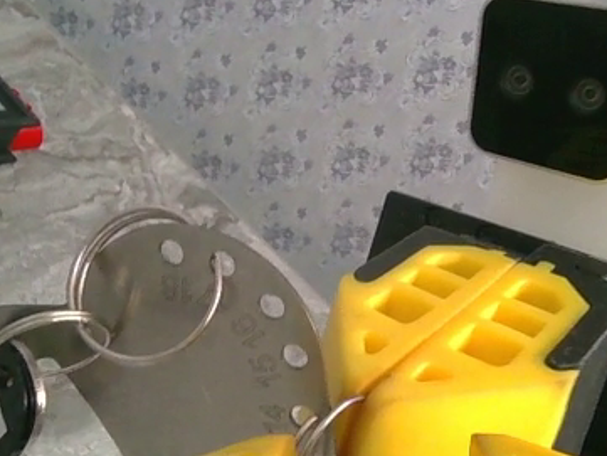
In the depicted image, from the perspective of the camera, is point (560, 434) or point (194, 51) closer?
point (560, 434)

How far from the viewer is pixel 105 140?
2.033 ft

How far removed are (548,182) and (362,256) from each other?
0.574 metres

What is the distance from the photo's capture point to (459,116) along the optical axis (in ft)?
2.147

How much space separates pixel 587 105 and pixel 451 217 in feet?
0.149

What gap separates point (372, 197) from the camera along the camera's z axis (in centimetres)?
71.1

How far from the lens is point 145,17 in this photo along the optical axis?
2.456 feet

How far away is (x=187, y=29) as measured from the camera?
0.734 metres

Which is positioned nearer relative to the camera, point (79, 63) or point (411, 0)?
point (411, 0)

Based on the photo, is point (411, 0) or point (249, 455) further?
point (411, 0)

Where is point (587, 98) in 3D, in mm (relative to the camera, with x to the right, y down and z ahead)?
(67, -31, 149)

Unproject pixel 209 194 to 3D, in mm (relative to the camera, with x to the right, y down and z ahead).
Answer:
(-92, -34, 671)

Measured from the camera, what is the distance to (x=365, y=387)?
107mm

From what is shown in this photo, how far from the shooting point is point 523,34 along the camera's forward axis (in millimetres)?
153

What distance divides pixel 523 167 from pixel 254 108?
59.0 centimetres

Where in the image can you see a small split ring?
(316,436)

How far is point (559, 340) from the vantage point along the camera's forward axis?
0.119 metres

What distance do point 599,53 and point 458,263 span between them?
59 mm

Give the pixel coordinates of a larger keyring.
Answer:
(148, 214)
